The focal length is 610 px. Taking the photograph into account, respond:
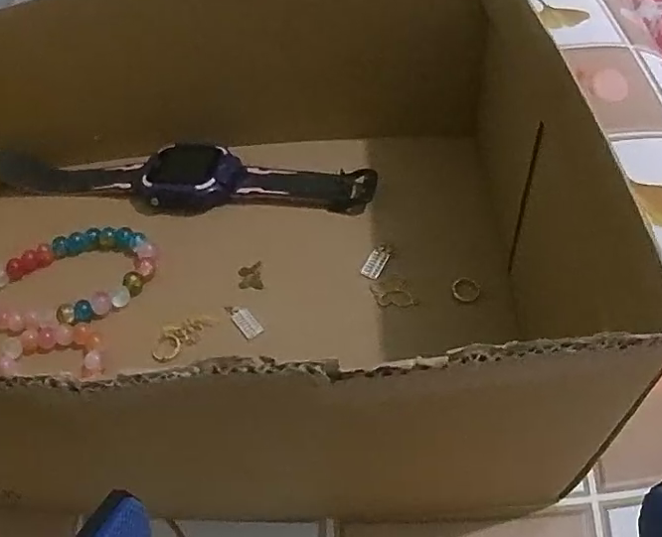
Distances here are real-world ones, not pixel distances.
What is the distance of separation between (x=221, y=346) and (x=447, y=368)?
6.10 inches

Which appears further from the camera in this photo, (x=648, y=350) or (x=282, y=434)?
(x=282, y=434)

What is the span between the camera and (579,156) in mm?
177

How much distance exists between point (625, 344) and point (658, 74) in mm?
317

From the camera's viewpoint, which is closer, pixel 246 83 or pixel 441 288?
pixel 441 288

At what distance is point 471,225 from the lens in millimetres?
295

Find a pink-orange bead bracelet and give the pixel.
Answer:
[48,337]

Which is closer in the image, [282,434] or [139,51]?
[282,434]

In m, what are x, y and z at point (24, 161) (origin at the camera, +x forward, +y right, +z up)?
(0.344, -0.191, 0.070)

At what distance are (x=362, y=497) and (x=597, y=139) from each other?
0.13 metres

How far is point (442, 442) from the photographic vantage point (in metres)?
0.15

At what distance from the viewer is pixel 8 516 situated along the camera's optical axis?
0.700 ft

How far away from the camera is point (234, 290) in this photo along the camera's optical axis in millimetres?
278

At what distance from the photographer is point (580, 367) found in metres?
0.12

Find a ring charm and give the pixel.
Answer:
(173, 345)

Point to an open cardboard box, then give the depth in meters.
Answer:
[298,435], 0.145 meters

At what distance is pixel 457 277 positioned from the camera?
27.4cm

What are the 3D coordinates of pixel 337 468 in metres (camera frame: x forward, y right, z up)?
(0.163, 0.001, -0.055)

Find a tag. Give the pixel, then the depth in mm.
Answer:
(246, 321), 265 mm

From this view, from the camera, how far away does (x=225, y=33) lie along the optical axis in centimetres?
29.6

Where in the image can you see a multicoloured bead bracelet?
(65, 281)

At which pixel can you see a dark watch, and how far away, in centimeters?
(189, 179), 30.9 centimeters

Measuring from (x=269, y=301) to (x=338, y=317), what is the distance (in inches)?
1.26
